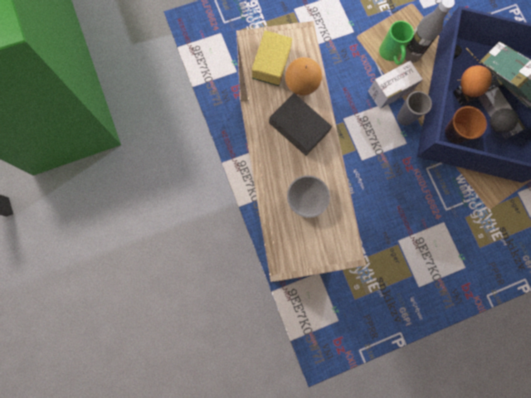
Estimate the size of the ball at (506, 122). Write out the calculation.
Actual span ≈ 6.4 cm
Endpoints: (495, 111), (513, 129)
Span in pixels = √((513 - 495)² + (129 - 111)²) = 25 px
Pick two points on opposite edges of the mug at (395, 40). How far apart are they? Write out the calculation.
Actual span ≈ 6.1 cm
Endpoints: (386, 36), (406, 45)
Span in pixels = √((406 - 386)² + (45 - 36)²) = 22 px
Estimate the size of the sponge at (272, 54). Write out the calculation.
Actual span ≈ 9.6 cm
Endpoints: (264, 81), (279, 34)
Span in pixels = √((279 - 264)² + (81 - 34)²) = 49 px
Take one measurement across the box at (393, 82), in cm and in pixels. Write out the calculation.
Actual span ≈ 7.4 cm
Endpoints: (388, 72), (401, 96)
Span in pixels = √((401 - 388)² + (96 - 72)²) = 27 px
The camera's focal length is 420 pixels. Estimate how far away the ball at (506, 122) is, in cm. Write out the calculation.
Depth = focal length · actual span / span in pixels = 420 · 6.4 / 25 = 107.5 cm
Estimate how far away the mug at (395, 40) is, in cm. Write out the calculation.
Depth = focal length · actual span / span in pixels = 420 · 6.1 / 22 = 116.5 cm
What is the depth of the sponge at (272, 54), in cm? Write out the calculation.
Depth = focal length · actual span / span in pixels = 420 · 9.6 / 49 = 82.3 cm
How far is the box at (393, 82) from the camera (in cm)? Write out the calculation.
Depth = focal length · actual span / span in pixels = 420 · 7.4 / 27 = 115.1 cm
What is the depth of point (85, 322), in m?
1.830
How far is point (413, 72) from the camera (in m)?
1.147
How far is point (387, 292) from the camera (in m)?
1.098
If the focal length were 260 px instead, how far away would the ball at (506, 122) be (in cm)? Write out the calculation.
Depth = focal length · actual span / span in pixels = 260 · 6.4 / 25 = 66.6 cm
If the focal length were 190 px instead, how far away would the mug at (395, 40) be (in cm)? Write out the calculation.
Depth = focal length · actual span / span in pixels = 190 · 6.1 / 22 = 52.7 cm
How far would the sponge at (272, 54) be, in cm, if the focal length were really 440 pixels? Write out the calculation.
Depth = focal length · actual span / span in pixels = 440 · 9.6 / 49 = 86.2 cm
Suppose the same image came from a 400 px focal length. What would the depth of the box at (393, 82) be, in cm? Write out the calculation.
Depth = focal length · actual span / span in pixels = 400 · 7.4 / 27 = 109.6 cm
